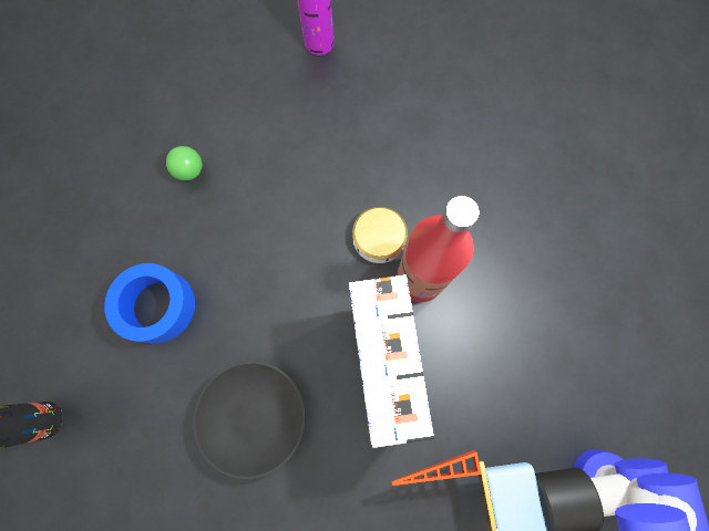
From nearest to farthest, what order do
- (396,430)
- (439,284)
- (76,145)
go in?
(396,430) → (439,284) → (76,145)

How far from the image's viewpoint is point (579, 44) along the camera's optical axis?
0.800 metres

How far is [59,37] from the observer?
2.688 ft

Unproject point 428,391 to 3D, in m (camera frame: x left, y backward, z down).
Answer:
(-0.109, -0.665, 0.186)

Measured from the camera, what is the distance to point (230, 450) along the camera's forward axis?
0.638m

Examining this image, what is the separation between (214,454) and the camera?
2.046 ft

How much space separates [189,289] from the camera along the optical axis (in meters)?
0.694

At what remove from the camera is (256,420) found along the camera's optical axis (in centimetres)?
65.4

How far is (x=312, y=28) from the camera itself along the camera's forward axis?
735 millimetres

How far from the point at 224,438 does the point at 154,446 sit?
4.13 inches

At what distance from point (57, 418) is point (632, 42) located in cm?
112.3

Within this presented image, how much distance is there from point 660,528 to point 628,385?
12.92 inches

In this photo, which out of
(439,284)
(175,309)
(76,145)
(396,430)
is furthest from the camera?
(76,145)

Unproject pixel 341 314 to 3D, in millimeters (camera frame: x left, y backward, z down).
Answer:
(20, -693, 76)

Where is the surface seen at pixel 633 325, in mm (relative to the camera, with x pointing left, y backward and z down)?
(-424, -683, 92)

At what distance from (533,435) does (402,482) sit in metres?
0.226

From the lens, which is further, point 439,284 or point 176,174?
point 176,174

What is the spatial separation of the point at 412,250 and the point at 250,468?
38.0 cm

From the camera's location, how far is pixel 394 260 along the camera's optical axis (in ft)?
2.336

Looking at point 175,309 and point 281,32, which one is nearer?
point 175,309

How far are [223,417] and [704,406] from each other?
70.2 cm

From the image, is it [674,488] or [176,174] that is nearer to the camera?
[674,488]

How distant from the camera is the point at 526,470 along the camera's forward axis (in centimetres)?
53.6
